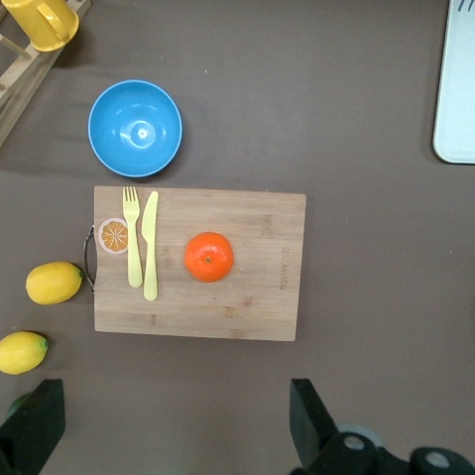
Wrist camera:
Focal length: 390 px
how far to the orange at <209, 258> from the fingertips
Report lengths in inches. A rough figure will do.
Approximately 15 inches.
